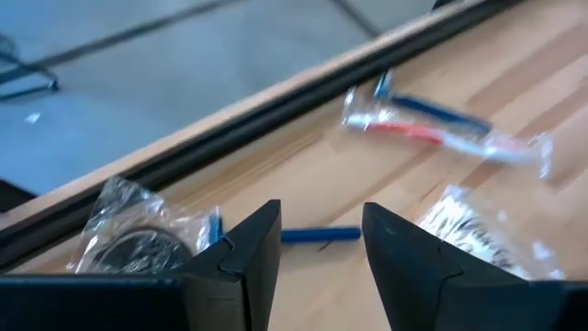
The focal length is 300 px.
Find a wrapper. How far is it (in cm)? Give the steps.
Location: (464, 220)
Endpoints: (435, 204), (564, 274)
Apparent size = √((564 - 435)² + (274 - 204)²) = 147 px
Actual size ≈ 11.0 cm
Depth = focal length × actual size / apparent size = 300 × 11.0 / 147 = 22.4 cm
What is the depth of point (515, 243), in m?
0.219
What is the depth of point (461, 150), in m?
0.269
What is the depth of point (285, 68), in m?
1.435
